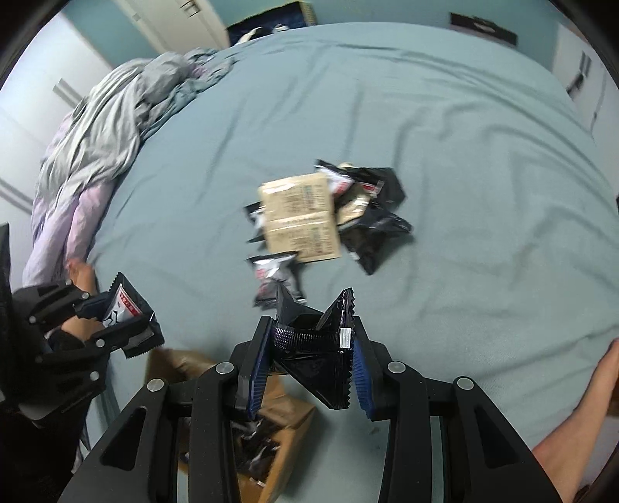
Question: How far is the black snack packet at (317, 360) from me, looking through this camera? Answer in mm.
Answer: That's 107 mm.

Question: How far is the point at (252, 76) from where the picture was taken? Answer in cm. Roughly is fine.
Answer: 45 cm from the camera.

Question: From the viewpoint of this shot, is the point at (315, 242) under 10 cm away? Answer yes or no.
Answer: No.

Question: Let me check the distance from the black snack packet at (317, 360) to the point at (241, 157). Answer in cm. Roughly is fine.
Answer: Best guess: 37 cm.

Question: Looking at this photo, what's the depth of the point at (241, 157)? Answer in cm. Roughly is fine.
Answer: Roughly 38 cm.

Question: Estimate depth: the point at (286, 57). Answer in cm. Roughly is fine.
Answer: Depth: 45 cm.

